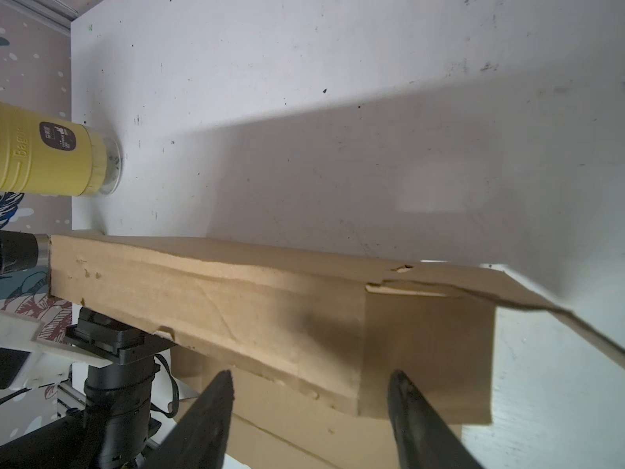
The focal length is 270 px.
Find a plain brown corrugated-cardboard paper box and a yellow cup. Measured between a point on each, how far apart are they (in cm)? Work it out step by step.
Plain brown corrugated-cardboard paper box: pixel (311, 319), depth ≈ 10.8 cm
Yellow cup: pixel (43, 155), depth ≈ 36.4 cm
Offset across the image ≈ 39.1 cm
Depth offset = 36.4 - 10.8 = 25.6 cm
Distance = sqrt(offset across the image^2 + depth offset^2) = sqrt(39.1^2 + 25.6^2) = 46.7 cm
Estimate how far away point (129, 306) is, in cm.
16.5
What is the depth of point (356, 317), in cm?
10.0
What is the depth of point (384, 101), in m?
0.25
